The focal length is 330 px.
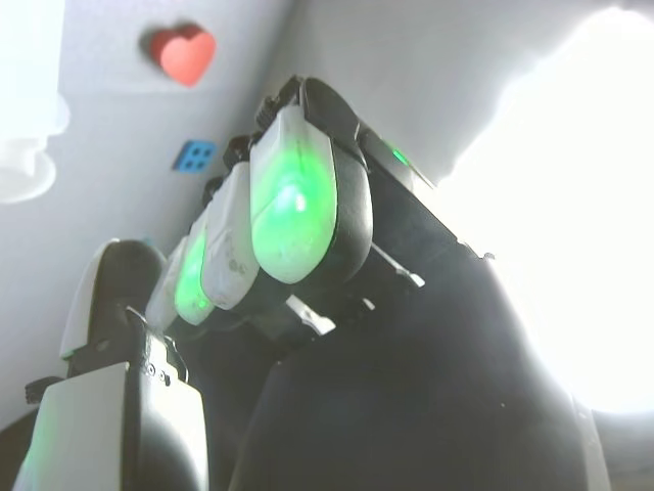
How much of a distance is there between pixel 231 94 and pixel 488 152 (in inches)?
12.76

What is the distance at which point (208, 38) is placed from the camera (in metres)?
0.291

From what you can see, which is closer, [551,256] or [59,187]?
[59,187]

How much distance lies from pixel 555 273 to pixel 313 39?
0.472 metres

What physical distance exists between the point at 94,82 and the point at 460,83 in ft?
1.208

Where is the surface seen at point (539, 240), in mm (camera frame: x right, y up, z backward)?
(279, 20, -479)

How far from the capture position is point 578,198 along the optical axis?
428mm

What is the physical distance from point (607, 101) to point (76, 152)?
53.8 centimetres

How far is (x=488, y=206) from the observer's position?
467 mm

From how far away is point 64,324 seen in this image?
0.462 metres

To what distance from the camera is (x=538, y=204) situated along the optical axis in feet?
1.467

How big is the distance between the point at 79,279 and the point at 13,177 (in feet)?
0.834

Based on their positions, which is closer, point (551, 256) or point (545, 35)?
point (545, 35)

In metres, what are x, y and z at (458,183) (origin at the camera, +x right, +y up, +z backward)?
(0.156, 0.099, -0.461)

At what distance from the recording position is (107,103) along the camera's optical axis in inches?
10.95

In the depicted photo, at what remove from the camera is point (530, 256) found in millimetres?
496

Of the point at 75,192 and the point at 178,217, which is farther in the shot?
the point at 178,217

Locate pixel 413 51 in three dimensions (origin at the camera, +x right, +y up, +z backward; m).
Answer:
(0.080, 0.240, -0.392)

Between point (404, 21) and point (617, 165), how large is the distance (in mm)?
305

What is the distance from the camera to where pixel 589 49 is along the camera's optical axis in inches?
13.50

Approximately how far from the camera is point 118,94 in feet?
0.916
